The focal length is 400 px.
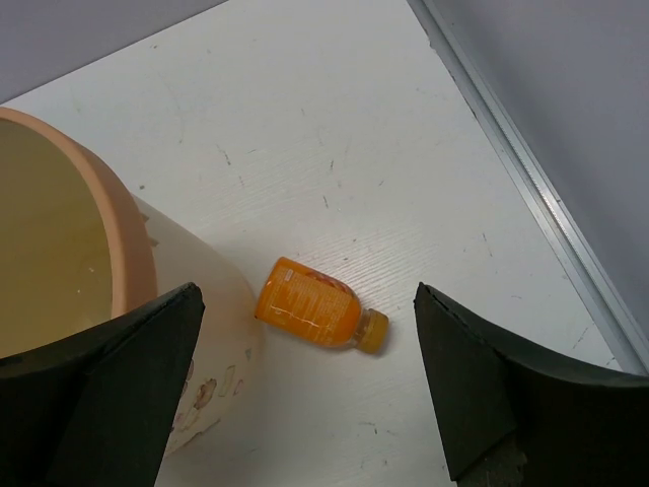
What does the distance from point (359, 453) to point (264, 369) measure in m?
0.12

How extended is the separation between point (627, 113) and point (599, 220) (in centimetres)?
11.5

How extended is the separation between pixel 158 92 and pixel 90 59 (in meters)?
0.12

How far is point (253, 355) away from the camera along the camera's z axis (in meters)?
0.38

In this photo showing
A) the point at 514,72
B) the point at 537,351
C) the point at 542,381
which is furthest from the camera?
the point at 514,72

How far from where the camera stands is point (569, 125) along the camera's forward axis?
380 mm

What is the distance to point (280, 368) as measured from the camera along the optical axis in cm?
39.7

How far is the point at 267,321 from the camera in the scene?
356mm

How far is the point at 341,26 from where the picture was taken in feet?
1.60

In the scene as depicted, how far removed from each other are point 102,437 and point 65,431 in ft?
0.05

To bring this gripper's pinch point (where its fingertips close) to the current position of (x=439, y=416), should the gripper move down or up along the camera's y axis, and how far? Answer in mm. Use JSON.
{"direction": "down", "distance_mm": 34}

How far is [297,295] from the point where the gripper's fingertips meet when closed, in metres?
0.20

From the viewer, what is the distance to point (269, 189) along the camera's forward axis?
44.8cm

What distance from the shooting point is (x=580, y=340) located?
0.36 meters

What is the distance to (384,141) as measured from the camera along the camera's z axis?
0.44 m

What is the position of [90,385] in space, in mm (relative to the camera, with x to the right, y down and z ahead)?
(-47, 27, 79)

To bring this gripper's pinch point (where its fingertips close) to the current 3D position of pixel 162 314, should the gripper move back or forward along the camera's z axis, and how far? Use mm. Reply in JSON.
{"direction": "back", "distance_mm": 36}

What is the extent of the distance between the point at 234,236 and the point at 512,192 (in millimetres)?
297

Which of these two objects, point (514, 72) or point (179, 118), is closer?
point (514, 72)

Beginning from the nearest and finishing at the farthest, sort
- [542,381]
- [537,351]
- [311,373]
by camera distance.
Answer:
1. [542,381]
2. [537,351]
3. [311,373]

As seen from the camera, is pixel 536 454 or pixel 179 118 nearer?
pixel 536 454

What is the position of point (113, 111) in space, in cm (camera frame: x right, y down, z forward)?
(-27.6, -18.1, 51.3)

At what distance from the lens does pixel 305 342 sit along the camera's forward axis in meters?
0.40

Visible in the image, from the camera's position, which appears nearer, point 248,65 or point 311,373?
point 311,373

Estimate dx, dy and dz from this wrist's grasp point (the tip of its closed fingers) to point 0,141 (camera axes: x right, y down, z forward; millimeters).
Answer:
(-181, -79, 78)

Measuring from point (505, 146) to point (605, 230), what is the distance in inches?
5.17

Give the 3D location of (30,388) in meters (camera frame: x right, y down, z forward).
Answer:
(-0.047, 0.022, 0.063)
